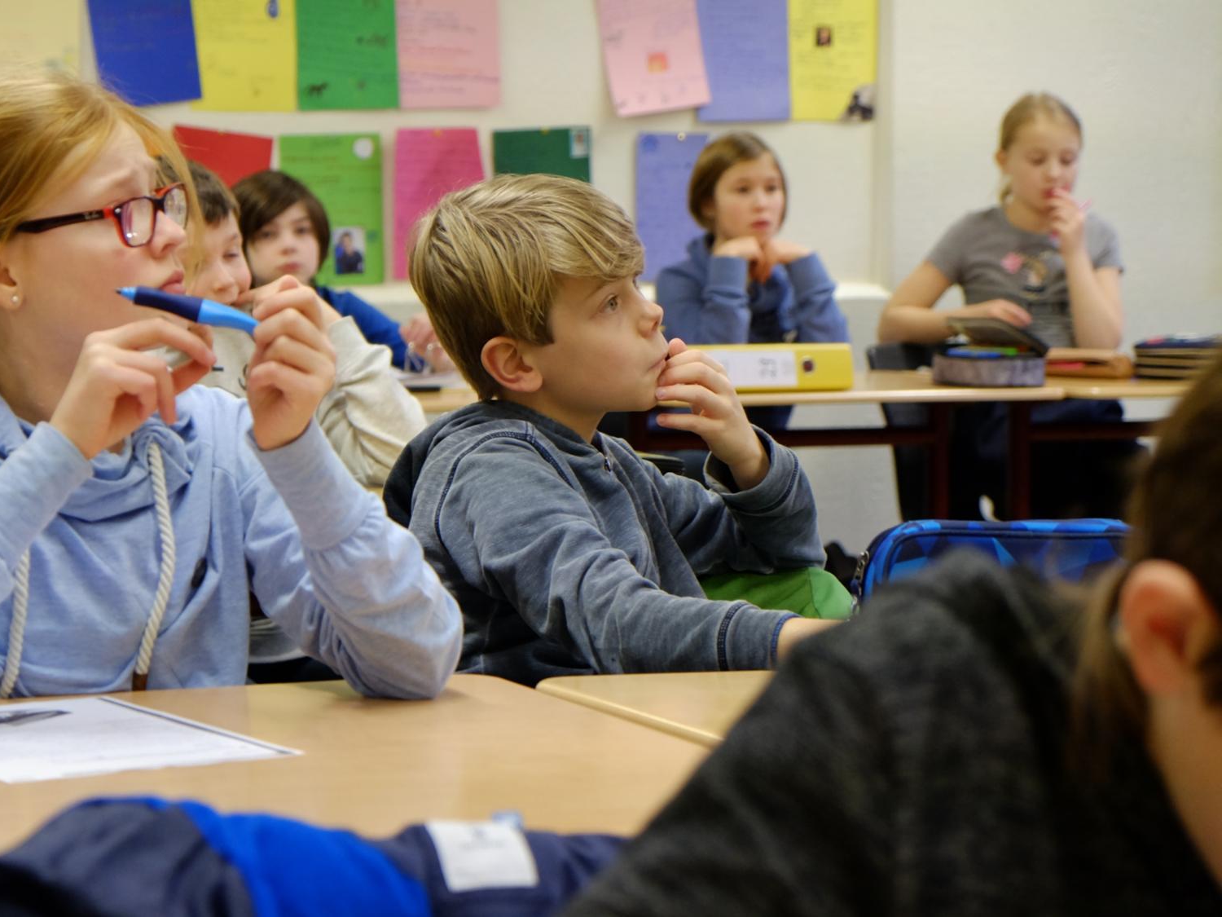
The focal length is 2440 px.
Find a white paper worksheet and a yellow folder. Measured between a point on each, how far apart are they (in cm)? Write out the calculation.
White paper worksheet: pixel (90, 739), depth ≈ 181.9 cm
Yellow folder: pixel (785, 366), depth ≈ 423.2 cm
Difference across the image ≈ 96.7 cm
Depth difference = 423.2 - 181.9 = 241.3 cm
Total distance = √(difference across the image² + depth difference²) = √(96.7² + 241.3²) = 260.0 cm
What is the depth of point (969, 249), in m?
5.083
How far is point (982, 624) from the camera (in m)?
1.306
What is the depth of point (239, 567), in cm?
216.6
